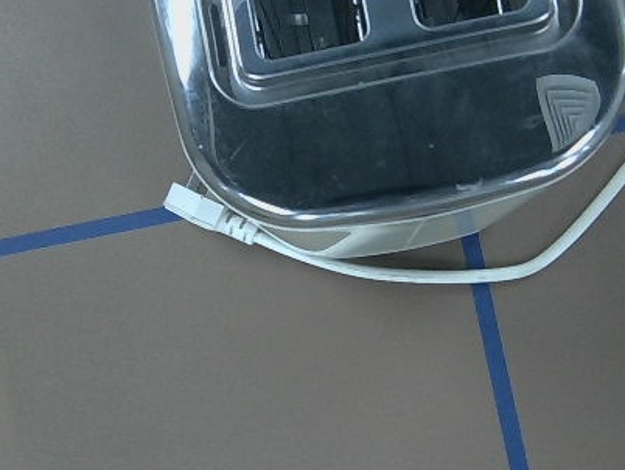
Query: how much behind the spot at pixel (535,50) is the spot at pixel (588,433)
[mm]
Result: 160 mm
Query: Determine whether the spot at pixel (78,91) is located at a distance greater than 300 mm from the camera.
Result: Yes
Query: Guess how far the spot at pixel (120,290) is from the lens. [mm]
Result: 413 mm
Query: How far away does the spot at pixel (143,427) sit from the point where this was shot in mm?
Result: 404 mm
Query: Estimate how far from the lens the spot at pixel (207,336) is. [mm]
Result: 407 mm
